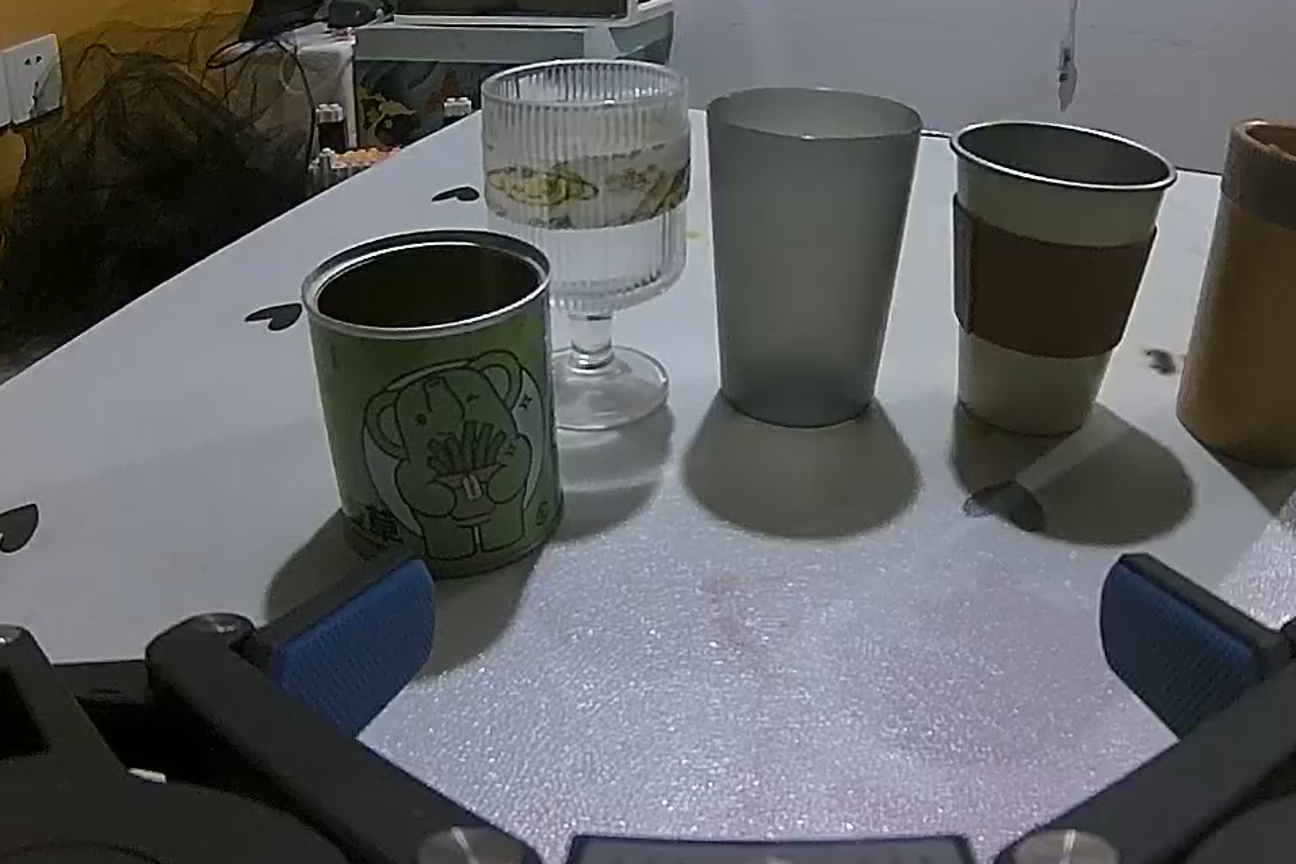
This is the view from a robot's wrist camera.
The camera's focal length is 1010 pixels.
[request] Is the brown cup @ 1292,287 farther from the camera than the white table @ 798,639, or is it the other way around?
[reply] The brown cup.
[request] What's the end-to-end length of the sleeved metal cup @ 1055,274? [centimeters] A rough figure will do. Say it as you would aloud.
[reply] Twelve centimetres.
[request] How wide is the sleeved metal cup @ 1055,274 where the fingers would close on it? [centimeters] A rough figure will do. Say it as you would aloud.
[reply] Seven centimetres.
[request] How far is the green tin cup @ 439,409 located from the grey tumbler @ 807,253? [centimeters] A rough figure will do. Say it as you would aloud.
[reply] Fourteen centimetres.
